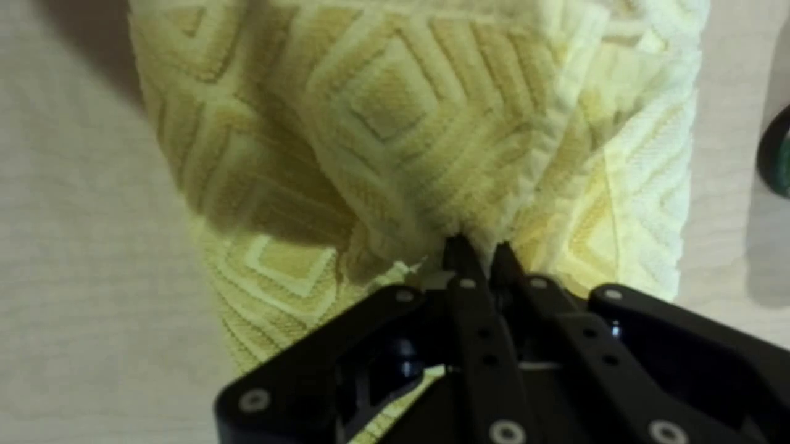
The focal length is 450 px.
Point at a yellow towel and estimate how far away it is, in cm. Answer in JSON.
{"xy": [395, 99], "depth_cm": 14.9}
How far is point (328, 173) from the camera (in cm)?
15.8
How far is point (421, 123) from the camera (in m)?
0.150
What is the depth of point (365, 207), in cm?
15.6
